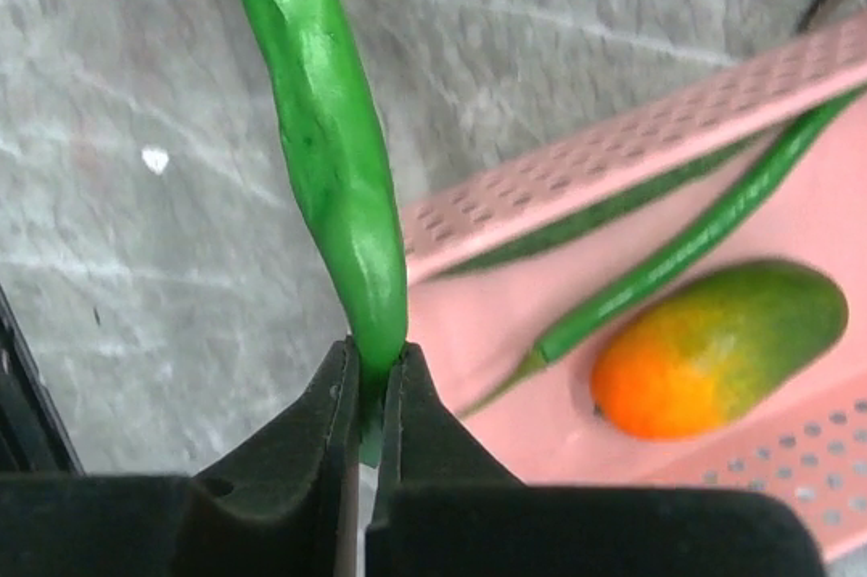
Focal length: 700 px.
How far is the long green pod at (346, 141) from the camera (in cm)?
13.4
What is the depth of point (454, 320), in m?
0.316
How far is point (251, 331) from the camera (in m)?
0.301
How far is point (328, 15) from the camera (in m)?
0.125
